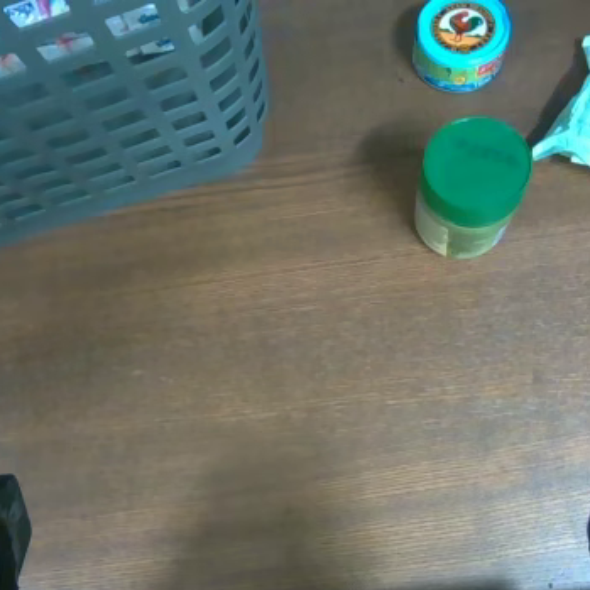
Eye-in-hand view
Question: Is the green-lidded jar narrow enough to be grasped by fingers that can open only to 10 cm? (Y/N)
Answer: Y

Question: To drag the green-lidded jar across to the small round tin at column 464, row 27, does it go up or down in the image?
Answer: up

